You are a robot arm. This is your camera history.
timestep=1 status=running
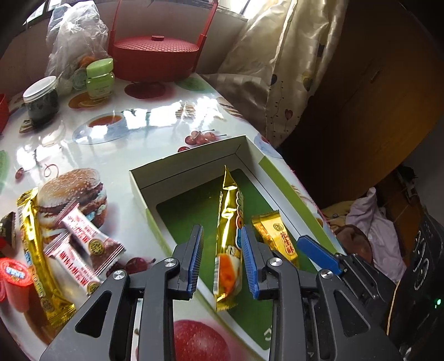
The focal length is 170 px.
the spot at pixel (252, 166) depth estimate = 0.221 m
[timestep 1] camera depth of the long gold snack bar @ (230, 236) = 0.141 m
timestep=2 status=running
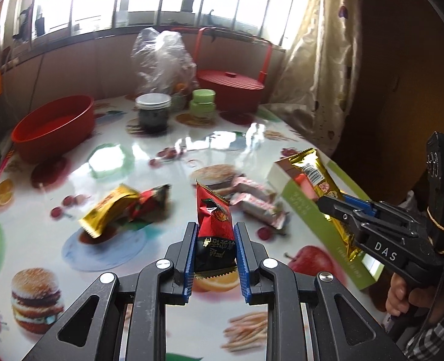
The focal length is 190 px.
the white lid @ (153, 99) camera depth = 0.331 m
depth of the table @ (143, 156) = 0.290 m
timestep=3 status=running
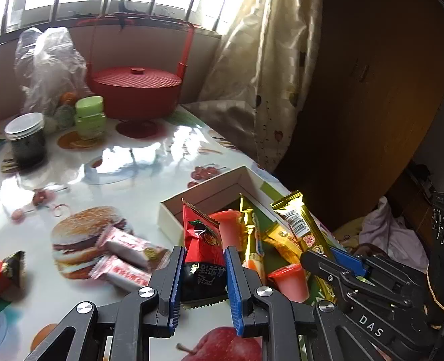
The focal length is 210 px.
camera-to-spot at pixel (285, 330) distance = 0.051 m
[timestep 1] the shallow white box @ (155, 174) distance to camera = 0.156 m
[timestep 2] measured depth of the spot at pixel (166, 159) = 0.297 m
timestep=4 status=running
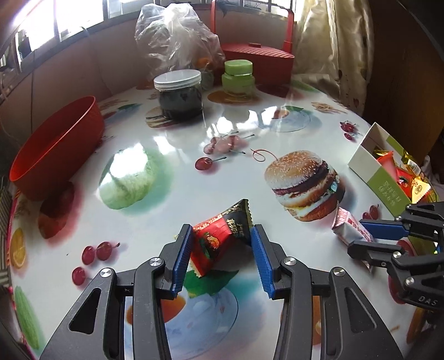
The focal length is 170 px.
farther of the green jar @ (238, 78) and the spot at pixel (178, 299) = the green jar @ (238, 78)
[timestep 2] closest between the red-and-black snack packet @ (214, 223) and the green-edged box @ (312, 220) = the red-and-black snack packet
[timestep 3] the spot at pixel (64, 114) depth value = 0.288 m
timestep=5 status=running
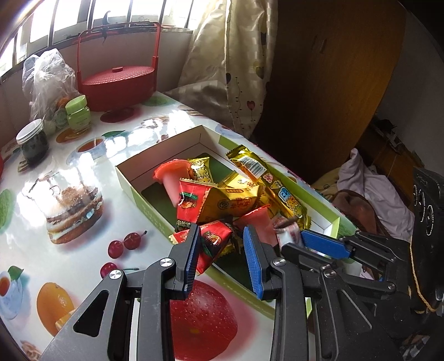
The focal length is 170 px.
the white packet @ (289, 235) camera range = 0.158 m
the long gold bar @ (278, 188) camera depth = 0.185 m
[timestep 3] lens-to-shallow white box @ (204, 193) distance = 0.257 m
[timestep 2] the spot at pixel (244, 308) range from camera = 0.159 m
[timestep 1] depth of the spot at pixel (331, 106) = 0.616 m
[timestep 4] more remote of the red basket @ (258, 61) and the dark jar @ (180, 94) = the red basket
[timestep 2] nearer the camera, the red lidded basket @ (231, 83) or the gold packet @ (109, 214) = the gold packet
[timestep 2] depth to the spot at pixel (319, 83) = 0.613 m
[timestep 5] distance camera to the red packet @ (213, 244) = 0.125 m
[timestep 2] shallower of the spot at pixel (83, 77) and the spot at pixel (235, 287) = the spot at pixel (235, 287)
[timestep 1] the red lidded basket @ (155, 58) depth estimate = 0.242 m
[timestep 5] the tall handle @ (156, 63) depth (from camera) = 0.367 m
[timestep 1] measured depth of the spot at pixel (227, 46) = 0.503 m
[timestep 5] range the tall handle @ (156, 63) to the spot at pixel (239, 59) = 0.322 m
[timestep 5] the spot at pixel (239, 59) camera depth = 0.514 m
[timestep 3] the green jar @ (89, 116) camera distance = 0.275 m
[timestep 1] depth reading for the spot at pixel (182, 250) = 0.089 m
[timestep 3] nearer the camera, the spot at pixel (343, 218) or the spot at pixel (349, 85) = the spot at pixel (349, 85)
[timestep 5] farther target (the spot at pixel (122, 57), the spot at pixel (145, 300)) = the spot at pixel (122, 57)
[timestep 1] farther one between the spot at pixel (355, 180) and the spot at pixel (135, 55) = the spot at pixel (355, 180)
